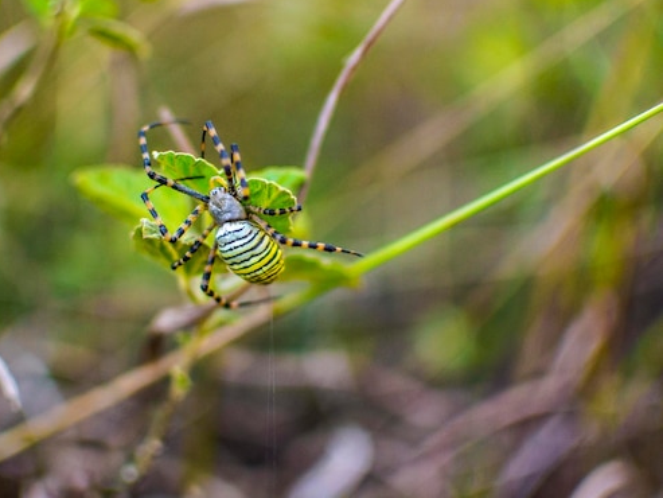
<question>Find the real distance, not the image one, between pixel [112, 354] and the broad green leaf located at [123, 191].
A. 11.5 cm B. 38.5 cm C. 6.3 cm D. 21.0 cm</question>
<answer>A.</answer>
<question>Range to the broad green leaf located at [123, 191]?
A. 20.1 cm B. 41.6 cm</question>
<answer>A.</answer>
<question>What's the 3D distance the green leaf located at [171, 251] to the twig located at [3, 121]?
A. 4.2 cm B. 2.0 cm C. 0.9 cm</question>
<answer>A.</answer>
